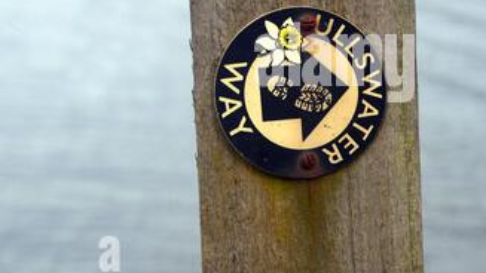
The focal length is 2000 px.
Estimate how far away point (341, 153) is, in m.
0.88
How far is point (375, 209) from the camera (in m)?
0.88
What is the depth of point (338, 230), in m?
0.88
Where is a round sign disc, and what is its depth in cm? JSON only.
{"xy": [300, 92], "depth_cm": 87.6}
